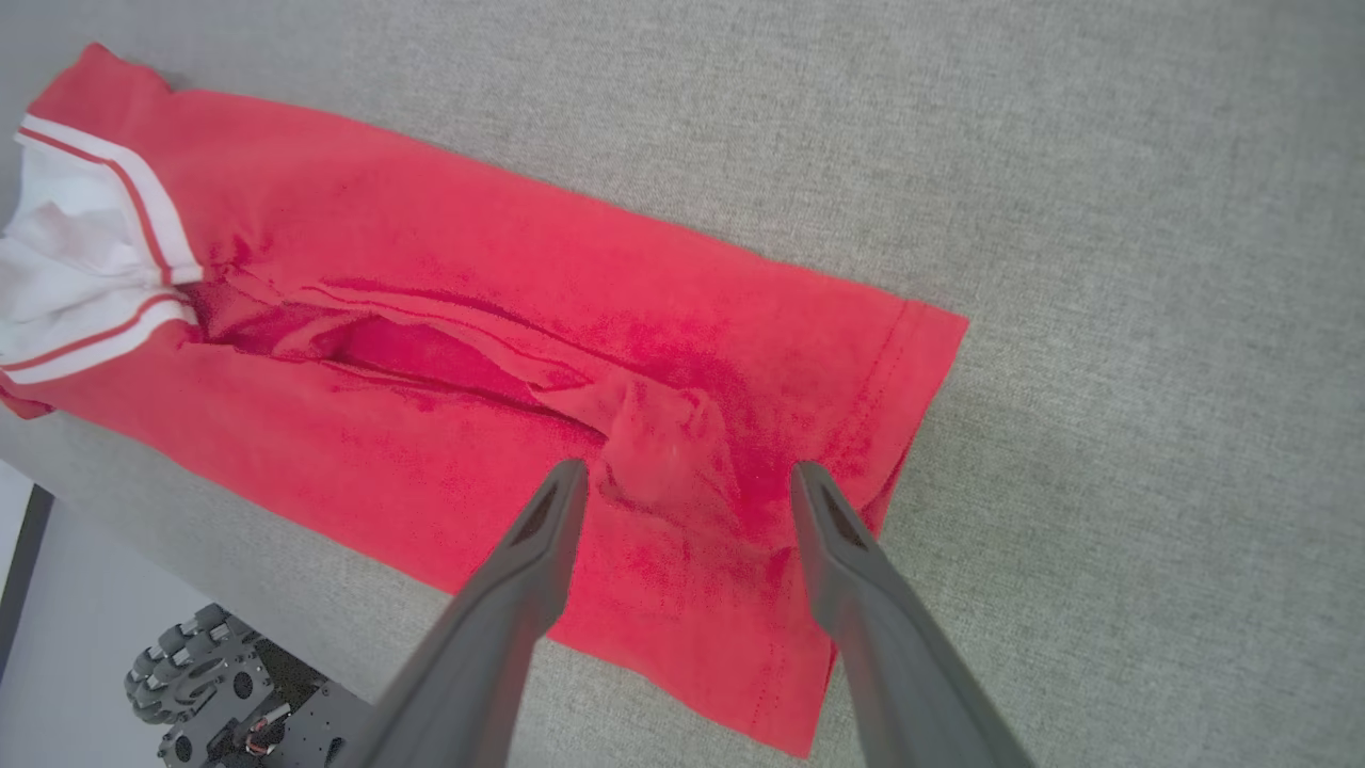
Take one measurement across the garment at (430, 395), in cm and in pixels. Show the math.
Actual size ≈ 14.9 cm
Opposite edges: (371, 554), (513, 173)
Size in the image = sqrt((513 - 371)^2 + (554 - 173)^2) = 407 px
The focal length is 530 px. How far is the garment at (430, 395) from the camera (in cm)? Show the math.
Distance from the camera = focal length * actual size / size in the image = 530 * 14.9 / 407 = 19.4 cm
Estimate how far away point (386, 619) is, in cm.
21.2
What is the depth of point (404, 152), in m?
0.194
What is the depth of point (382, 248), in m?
0.193
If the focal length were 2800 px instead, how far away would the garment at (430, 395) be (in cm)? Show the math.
Distance from the camera = focal length * actual size / size in the image = 2800 * 14.9 / 407 = 102.5 cm
